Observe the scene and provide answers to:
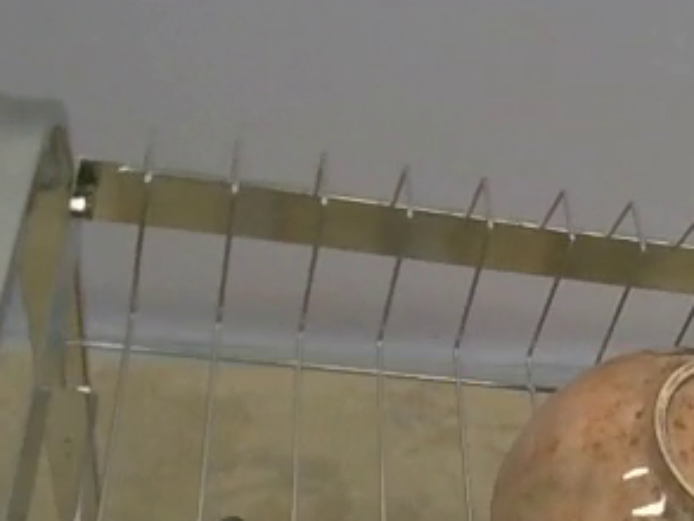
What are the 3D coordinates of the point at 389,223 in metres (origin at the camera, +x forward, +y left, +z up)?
(0.392, -0.018, 0.013)

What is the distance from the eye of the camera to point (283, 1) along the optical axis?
604mm

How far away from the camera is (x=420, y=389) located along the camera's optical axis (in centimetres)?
78.9

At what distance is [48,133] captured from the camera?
315 millimetres

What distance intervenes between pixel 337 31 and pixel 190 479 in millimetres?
311

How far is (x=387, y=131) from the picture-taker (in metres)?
0.671

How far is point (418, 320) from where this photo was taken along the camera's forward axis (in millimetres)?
806

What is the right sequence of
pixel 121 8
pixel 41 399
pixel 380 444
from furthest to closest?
pixel 380 444
pixel 121 8
pixel 41 399

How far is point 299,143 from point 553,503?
1.369 ft

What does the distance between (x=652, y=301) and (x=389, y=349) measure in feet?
0.705

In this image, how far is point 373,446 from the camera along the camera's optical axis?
0.749 metres

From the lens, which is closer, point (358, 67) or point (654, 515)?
point (654, 515)

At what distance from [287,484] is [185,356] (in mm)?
127

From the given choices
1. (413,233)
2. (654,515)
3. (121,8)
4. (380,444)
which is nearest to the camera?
(654,515)

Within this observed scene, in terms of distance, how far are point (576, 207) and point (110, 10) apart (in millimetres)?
324

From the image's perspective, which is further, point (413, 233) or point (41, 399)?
point (413, 233)

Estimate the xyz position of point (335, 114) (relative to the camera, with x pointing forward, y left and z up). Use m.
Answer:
(0.660, 0.004, 0.089)

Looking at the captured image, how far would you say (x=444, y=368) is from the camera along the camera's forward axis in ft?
2.666

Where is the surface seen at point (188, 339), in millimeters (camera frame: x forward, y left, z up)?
(803, 115, -61)

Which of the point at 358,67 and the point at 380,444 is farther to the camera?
the point at 380,444

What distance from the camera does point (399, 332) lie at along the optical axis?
32.18 inches

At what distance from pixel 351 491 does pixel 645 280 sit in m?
0.365

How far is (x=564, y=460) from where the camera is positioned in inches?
11.81
